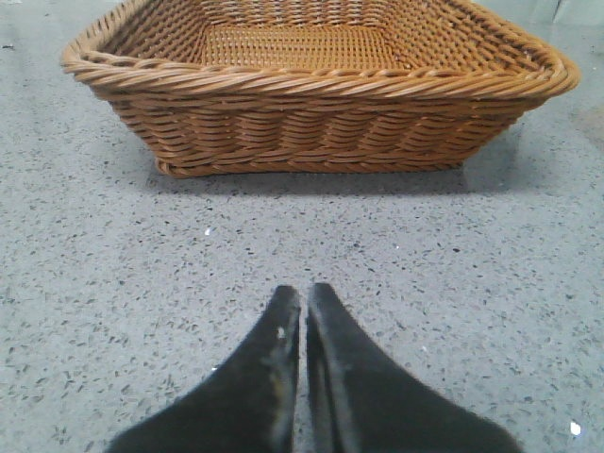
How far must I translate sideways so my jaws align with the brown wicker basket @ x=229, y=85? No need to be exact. Something like 3 cm to the left.
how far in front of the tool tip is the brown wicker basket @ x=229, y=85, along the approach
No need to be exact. 10 cm.
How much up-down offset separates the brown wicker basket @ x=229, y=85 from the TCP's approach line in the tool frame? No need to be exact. A correction of 5 cm up.
